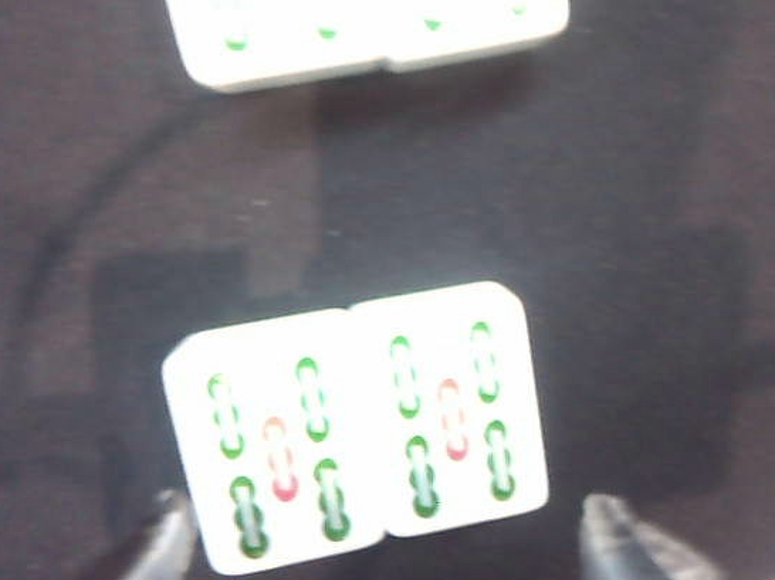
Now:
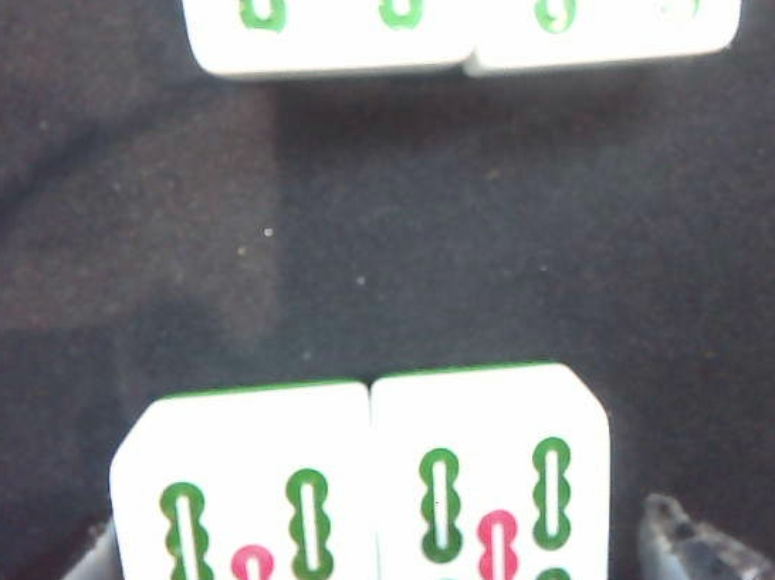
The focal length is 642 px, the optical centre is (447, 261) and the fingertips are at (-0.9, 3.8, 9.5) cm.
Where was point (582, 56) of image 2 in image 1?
[461, 46]
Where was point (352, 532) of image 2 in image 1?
[343, 401]
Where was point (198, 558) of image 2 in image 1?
[235, 429]
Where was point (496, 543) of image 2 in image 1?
[449, 403]
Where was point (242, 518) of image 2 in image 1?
[264, 396]
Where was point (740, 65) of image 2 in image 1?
[592, 42]
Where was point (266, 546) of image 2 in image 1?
[283, 416]
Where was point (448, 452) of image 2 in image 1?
[407, 338]
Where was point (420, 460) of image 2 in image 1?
[389, 346]
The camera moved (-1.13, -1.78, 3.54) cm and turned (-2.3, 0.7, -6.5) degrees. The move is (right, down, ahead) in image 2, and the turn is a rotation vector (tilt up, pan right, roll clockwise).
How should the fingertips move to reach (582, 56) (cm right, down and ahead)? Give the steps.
Match in image 1: (461, 46)
Lens distortion: small
Corrected for the turn = (461, 46) rotated by (2.3, -0.7, 6.5) degrees = (479, 20)
Disparity in x = 479 - 582 = -103 px
Pixels from centre = 479 - 447 = 32 px
Depth = (focal length × move right - pixels from centre × move ahead) / disparity = (642 × (-1.13) - 32 × 3.54) / (-103) = (-725.46 - 113.28) / (-103) = -838.74 / (-103) = 8.1 cm
Right of the camera = (x - centre x) × depth / focal length = (582 - 447) × 8.1 / 642 = 1.7 cm
Down from the camera = (y - centre y) × depth / focal length = (56 - 261) × 8.1 / 642 = -2.6 cm
Offset = (right, down, depth) - fingertips = (1.7, -2.6, 8.1) - (-0.9, 3.8, 9.5) = (2.6, -6.4, -1.4) cm
Between the fingers? no
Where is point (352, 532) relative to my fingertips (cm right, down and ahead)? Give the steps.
Match in image 1: (343, 401)
Lens distortion: small
Corrected for the turn = (343, 401) rotated by (2.3, -0.7, 6.5) degrees = (322, 362)
Disparity in y = 362 - 532 = -170 px
Pixels from centre = 362 - 261 = 101 px
Depth = (focal length × move down - pixels from centre × move ahead) / disparity = (642 × (-1.78) - 101 × 3.54) / (-170) = (-1142.76 - 357.54) / (-170) = -1500.3 / (-170) = 8.8 cm
Right of the camera = (x - centre x) × depth / focal length = (352 - 447) × 8.8 / 642 = -1.3 cm
Down from the camera = (y - centre y) × depth / focal length = (532 - 261) × 8.8 / 642 = 3.7 cm
Offset = (right, down, depth) - fingertips = (-1.3, 3.7, 8.8) - (-0.9, 3.8, 9.5) = (-0.4, -0.1, -0.7) cm
Between the fingers? yes
